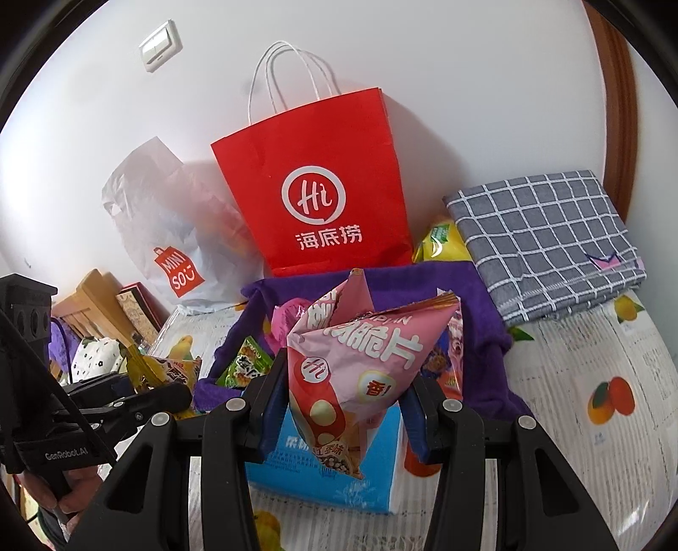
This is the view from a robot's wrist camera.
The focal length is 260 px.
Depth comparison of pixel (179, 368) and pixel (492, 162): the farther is pixel (492, 162).
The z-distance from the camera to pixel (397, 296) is 35.6 cm.
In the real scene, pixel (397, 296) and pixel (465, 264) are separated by 10.5 cm, point to point.
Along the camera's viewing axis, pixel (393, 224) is 33.4 cm out.
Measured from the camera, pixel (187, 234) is 33.6 cm away.
